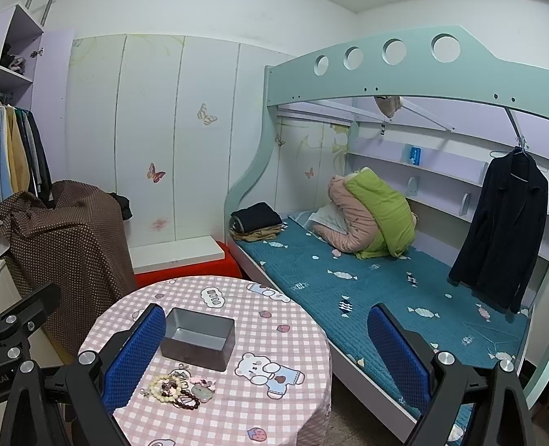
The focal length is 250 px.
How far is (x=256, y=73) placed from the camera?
1588mm

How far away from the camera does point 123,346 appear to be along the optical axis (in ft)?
0.238

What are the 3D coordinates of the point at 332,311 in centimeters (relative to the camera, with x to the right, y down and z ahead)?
(26.1, 38.8, 103.9)

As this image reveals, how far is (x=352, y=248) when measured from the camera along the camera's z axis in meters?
1.546

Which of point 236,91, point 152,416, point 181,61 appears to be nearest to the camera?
point 152,416

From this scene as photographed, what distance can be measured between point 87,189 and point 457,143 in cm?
230.0

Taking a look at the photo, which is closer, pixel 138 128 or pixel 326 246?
pixel 138 128

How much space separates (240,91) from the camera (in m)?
1.582

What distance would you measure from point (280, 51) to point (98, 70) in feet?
4.285

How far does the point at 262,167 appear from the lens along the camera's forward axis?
1840mm

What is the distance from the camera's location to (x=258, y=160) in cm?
180.7

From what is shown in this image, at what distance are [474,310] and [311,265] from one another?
1.011 meters

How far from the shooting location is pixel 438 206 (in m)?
1.481

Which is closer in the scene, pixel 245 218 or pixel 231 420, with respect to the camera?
pixel 231 420

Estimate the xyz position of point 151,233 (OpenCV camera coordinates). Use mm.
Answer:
(-853, 67, 1590)

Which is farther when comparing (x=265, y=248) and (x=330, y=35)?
(x=330, y=35)

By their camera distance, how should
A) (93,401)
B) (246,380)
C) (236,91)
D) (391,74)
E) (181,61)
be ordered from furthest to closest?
(236,91) → (181,61) → (391,74) → (246,380) → (93,401)

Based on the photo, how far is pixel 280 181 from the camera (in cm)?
197.3

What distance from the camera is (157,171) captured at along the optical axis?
1.494 meters

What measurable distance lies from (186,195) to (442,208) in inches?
69.62

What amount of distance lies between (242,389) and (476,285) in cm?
143.6

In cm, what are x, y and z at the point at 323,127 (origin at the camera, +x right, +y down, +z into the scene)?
(41.7, -81.3, 200.8)

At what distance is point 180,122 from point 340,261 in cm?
135.1
